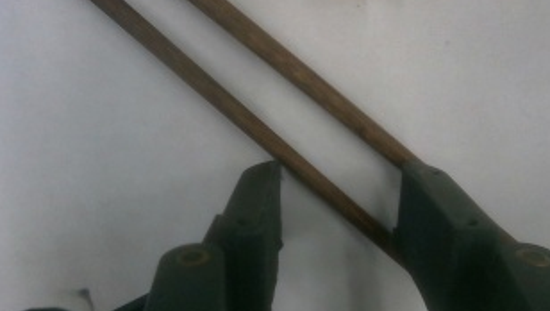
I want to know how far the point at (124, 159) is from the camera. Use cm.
~11.1 cm
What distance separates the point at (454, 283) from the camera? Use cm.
~6.4 cm
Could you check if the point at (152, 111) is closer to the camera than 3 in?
no
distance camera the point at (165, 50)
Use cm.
~10.7 cm
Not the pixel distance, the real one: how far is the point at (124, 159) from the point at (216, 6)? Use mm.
~49 mm
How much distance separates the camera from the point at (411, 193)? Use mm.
~83 mm
